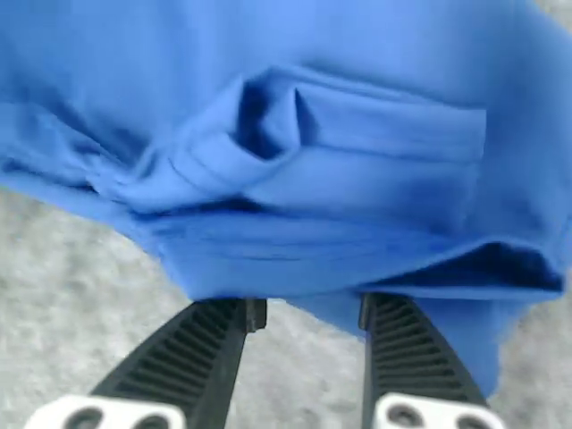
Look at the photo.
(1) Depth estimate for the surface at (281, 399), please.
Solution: 6.4 inches.
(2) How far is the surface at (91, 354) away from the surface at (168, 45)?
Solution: 4.5 inches.
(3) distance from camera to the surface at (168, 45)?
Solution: 4.8 inches.
